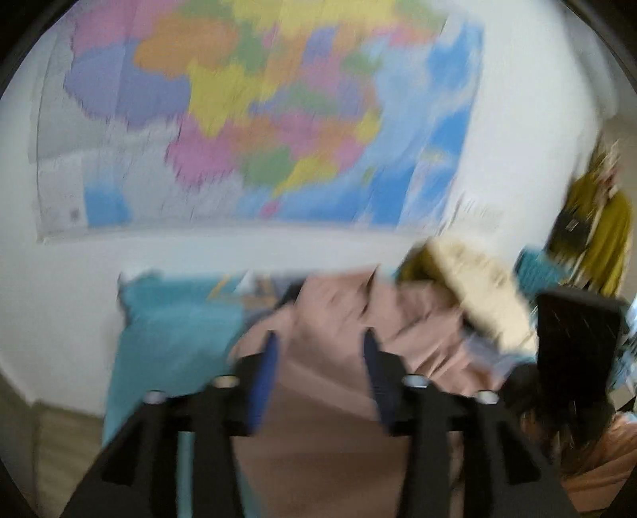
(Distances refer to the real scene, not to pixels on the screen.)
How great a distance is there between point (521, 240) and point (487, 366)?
70.7 centimetres

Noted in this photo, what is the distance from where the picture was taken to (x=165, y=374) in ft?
1.018

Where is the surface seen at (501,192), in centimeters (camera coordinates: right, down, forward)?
(57.6, -25.6, 58.4)

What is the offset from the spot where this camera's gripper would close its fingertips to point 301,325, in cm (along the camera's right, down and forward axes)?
(-2.6, 5.3, 28.6)

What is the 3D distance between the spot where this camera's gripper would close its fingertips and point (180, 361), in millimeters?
323

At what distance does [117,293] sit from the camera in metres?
0.379

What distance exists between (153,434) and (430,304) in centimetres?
52.3

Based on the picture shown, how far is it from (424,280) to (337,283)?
0.717 feet

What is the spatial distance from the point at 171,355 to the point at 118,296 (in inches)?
7.17

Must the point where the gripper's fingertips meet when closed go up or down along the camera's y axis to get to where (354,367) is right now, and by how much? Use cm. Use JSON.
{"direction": "down", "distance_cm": 10.8}

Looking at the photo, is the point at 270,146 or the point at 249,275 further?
the point at 249,275

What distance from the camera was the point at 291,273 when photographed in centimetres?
49.9

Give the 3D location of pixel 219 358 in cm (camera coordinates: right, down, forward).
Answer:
(-16.0, 13.7, 36.6)

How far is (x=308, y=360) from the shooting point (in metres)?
0.371

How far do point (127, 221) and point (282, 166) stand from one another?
286 millimetres

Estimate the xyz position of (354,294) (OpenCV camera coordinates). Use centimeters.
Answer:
(7.9, 4.2, 51.2)

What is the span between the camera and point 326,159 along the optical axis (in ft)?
1.288

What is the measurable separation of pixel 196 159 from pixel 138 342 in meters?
0.324

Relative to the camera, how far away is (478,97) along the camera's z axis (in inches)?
15.18

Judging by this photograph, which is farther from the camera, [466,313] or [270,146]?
[466,313]

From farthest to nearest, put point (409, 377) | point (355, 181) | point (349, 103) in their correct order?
point (355, 181), point (349, 103), point (409, 377)

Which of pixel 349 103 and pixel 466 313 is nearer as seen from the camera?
pixel 349 103

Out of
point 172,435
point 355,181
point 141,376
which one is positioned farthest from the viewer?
point 355,181

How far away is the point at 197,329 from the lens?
40.9 cm

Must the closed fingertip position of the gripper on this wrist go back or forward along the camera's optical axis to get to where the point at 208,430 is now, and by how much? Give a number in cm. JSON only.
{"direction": "back", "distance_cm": 7.2}

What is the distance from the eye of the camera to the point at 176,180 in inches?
12.90

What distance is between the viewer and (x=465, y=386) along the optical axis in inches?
14.69
